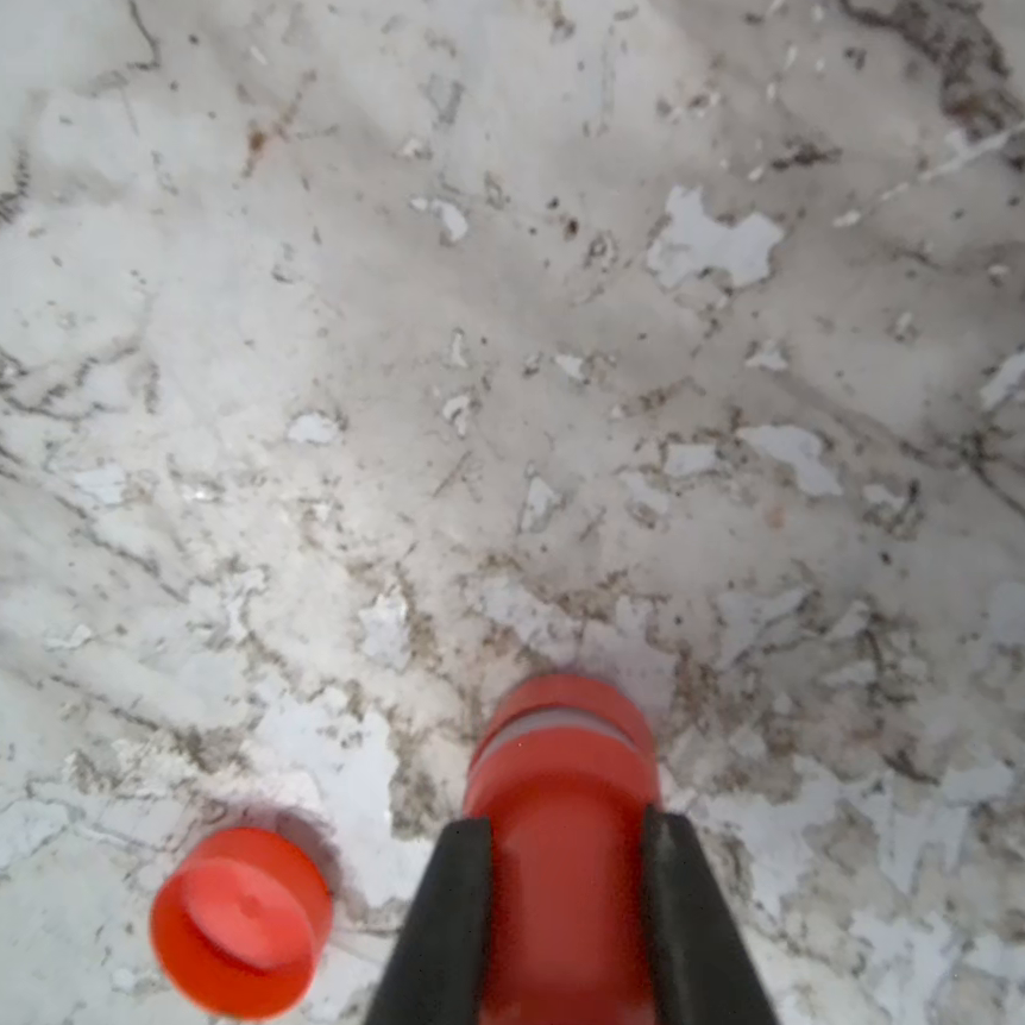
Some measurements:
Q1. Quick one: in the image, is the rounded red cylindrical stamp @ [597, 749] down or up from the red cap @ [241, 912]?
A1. up

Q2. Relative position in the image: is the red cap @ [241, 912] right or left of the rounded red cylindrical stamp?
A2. left

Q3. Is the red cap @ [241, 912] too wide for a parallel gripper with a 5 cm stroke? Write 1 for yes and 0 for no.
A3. 0

